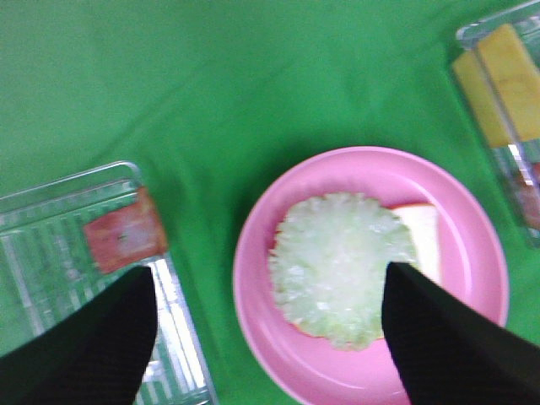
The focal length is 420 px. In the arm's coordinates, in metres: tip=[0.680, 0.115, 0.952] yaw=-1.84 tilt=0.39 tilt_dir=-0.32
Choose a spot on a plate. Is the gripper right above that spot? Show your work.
Plate: at (315, 373)
Going straight down, the gripper lands at: (256, 233)
Error right in the picture: about 0.046 m
Error up in the picture: about -0.102 m
Picture right, in the arm's axes = (cos(yaw), sin(yaw)) = (cos(-1.84), sin(-1.84)) = (-0.266, -0.964)
Picture up, in the arm's axes = (-sin(yaw), cos(yaw)) = (0.964, -0.266)
Move = error right * picture right + error up * picture up = 0.046 * (-0.266, -0.964) + (-0.102) * (0.964, -0.266) = (-0.111, -0.017) m
New position = tip + move = (0.680, 0.115) + (-0.111, -0.017) = (0.569, 0.098) m
Length of the move = sqrt((-0.111)^2 + (-0.017)^2) = 0.112 m
Lined up (within 0.02 m)? 0.112 >= 0.02, so no
